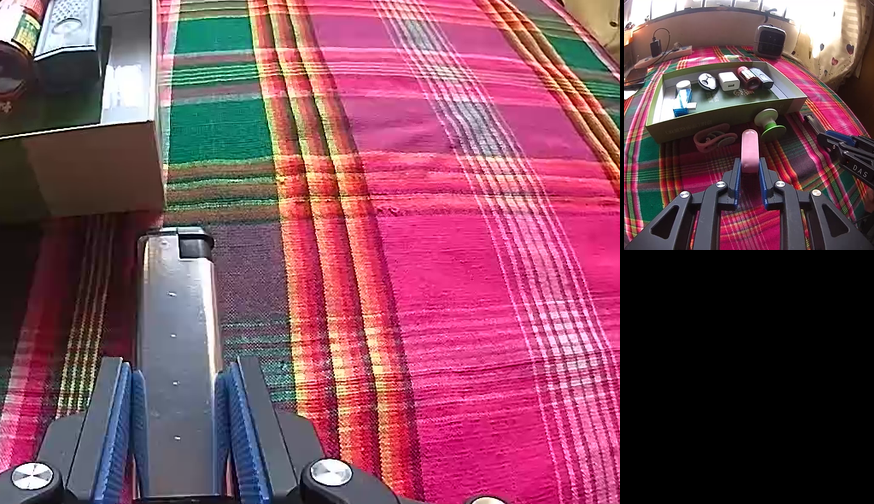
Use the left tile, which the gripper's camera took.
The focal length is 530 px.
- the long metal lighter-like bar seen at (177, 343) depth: 12 cm
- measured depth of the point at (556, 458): 12 cm
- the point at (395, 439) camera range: 12 cm
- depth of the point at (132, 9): 24 cm
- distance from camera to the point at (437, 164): 19 cm
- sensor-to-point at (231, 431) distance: 11 cm
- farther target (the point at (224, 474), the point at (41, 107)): The point at (41, 107)
